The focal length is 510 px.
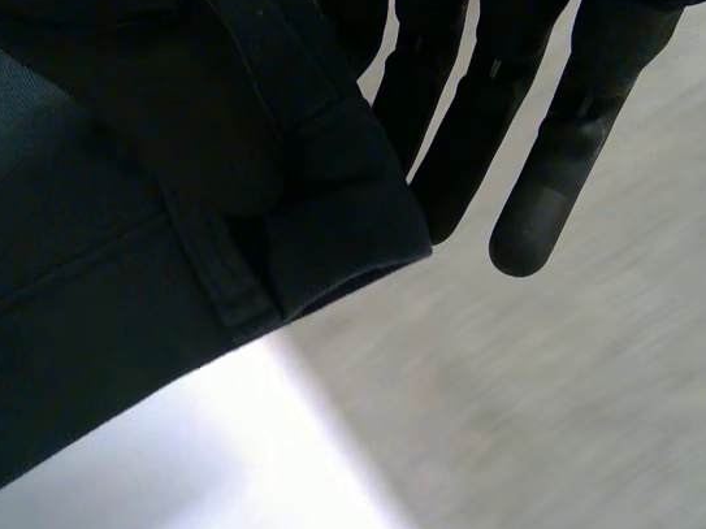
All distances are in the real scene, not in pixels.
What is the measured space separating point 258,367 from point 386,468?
189 mm

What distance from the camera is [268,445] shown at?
0.502 meters

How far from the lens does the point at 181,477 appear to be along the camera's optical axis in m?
0.386

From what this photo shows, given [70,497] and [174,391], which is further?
[174,391]

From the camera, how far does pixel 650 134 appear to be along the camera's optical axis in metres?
0.498

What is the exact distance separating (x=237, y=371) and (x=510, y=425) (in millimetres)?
297

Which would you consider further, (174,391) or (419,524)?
(419,524)

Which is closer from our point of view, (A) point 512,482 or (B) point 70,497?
(B) point 70,497

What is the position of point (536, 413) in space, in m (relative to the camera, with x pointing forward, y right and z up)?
(0.539, 0.194, -0.159)

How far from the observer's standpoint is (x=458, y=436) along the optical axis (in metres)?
0.565

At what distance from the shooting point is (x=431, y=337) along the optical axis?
0.570m

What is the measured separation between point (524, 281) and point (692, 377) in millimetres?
184

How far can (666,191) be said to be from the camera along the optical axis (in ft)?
1.625

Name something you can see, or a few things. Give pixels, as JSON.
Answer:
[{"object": "shorts", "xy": [107, 238]}]

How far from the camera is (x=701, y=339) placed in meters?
0.491

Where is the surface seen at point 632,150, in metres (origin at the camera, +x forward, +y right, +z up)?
(0.503, 0.280, 0.115)

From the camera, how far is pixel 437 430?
572mm

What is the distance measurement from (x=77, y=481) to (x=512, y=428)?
0.414 metres
